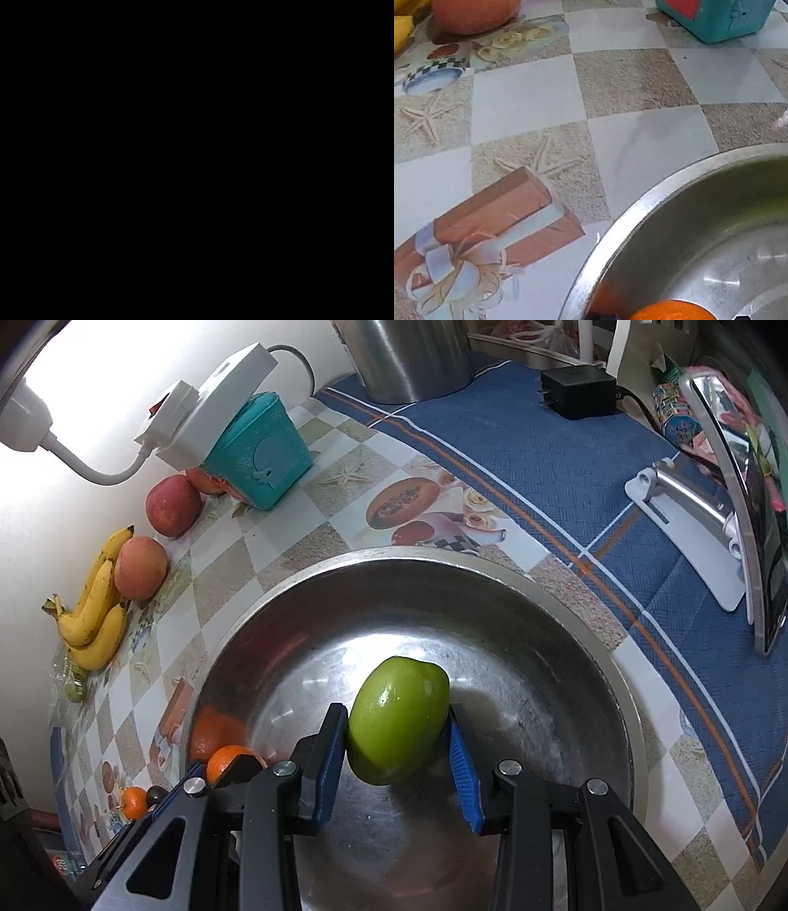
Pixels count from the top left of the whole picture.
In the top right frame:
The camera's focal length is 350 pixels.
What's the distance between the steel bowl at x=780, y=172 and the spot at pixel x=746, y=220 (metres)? 0.028
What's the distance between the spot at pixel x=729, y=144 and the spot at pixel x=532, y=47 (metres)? 0.146
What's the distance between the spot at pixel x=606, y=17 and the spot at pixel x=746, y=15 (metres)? 0.103
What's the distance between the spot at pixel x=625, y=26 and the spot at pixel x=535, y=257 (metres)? 0.178
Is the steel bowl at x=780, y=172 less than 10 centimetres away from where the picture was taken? no
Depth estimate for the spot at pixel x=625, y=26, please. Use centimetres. 24.7
